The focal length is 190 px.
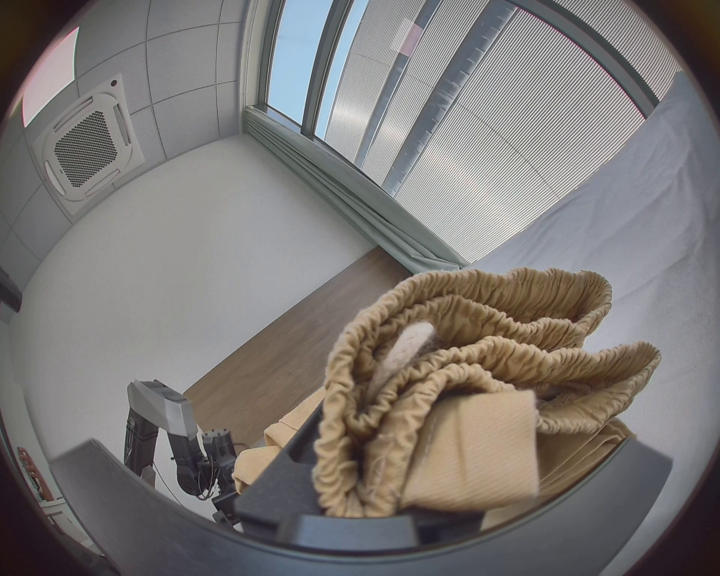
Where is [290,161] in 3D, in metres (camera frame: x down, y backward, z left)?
(-1.069, -1.403, 0.573)

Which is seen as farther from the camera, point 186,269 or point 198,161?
point 198,161

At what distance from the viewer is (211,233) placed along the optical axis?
105.6 cm

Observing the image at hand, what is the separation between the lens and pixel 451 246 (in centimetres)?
107.2

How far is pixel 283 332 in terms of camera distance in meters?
0.923

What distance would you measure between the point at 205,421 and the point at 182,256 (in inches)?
36.75

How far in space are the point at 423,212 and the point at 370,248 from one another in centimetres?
44.0

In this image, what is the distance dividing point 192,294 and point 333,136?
4.580ft

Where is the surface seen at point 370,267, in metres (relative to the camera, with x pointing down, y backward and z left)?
(-0.136, -1.246, -0.076)

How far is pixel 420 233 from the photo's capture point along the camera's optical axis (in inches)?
42.93

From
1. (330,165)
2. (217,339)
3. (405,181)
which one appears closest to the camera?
(217,339)

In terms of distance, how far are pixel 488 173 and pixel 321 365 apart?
4.054 feet

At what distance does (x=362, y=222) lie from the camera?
1247 mm

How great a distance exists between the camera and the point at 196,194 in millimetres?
1140

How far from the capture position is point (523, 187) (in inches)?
26.01

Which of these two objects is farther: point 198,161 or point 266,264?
point 198,161

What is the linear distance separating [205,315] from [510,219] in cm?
163.1

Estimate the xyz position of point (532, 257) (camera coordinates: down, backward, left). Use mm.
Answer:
(-92, -442, -505)

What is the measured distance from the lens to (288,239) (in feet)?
3.971

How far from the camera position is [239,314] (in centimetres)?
91.9

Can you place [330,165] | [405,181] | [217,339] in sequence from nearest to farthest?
1. [217,339]
2. [405,181]
3. [330,165]

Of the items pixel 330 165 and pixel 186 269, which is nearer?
pixel 186 269

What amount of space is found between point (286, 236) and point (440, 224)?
3.183ft
